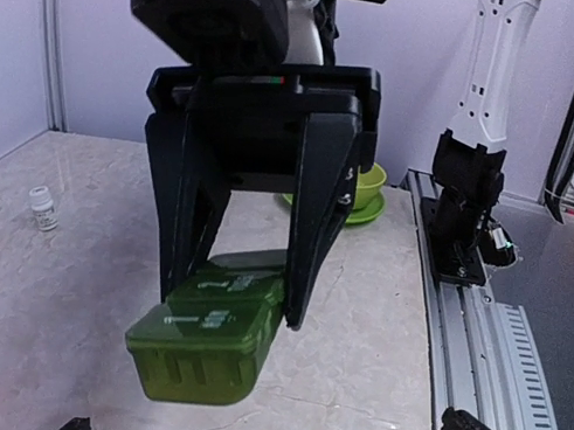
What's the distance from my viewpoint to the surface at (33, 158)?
Around 62.8 centimeters.

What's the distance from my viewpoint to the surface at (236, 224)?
Around 51.7 centimeters.

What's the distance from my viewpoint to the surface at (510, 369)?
Around 34.9 centimeters.

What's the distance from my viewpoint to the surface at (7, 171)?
Around 57.7 centimeters.

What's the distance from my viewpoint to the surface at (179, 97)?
Around 17.4 centimeters.

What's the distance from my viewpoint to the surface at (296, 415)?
Around 29.7 centimeters.

